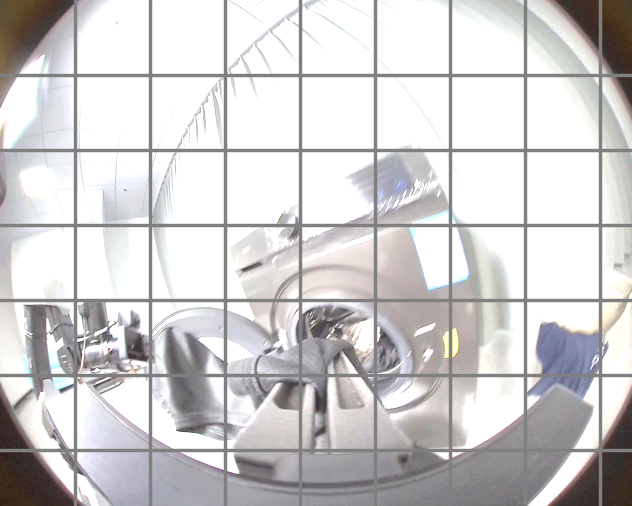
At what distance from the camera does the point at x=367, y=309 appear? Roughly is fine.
About 322 millimetres from the camera.
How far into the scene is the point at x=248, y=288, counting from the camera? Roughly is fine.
513 millimetres from the camera.
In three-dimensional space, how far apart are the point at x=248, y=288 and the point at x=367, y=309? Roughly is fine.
I get 371 millimetres.
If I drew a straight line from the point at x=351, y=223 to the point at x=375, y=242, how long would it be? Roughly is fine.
~53 millimetres
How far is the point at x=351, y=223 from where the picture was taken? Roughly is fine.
It's roughly 299 millimetres from the lens.
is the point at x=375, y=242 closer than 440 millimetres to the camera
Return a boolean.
True
